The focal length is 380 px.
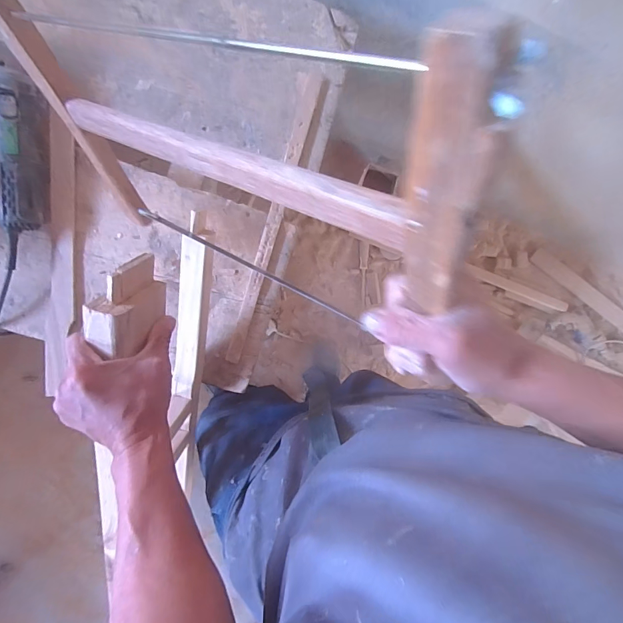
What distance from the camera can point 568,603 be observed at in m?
0.152

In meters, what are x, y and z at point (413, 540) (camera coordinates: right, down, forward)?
(0.059, 0.131, 0.216)

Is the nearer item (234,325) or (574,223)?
(234,325)

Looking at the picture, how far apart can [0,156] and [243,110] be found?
352 mm

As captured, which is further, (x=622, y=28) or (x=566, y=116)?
(x=566, y=116)

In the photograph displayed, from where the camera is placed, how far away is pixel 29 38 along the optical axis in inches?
14.31

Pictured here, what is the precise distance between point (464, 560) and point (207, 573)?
21.6cm

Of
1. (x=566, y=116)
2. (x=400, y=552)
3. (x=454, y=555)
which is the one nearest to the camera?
(x=454, y=555)

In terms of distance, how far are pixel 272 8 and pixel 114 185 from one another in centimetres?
41.1

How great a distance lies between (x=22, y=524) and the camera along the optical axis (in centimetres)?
129.0

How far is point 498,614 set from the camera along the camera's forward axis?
0.528 ft

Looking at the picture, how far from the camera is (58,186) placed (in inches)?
23.51

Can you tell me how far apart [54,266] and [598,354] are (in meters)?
1.659

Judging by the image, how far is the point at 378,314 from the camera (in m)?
0.268

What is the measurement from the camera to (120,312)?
1.141ft

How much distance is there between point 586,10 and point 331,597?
824 millimetres

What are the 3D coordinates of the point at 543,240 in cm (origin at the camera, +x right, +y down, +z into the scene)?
(87.8, -26.8, 139.3)

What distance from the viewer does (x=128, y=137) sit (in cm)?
36.2

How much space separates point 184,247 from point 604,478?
0.465 metres

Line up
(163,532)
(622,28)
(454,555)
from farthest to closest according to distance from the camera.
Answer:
(622,28) → (163,532) → (454,555)

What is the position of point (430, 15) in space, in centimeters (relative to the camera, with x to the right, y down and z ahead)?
(21.4, -53.0, 66.3)

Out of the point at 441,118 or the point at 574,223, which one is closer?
the point at 441,118

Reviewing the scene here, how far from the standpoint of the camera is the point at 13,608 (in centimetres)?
134.8
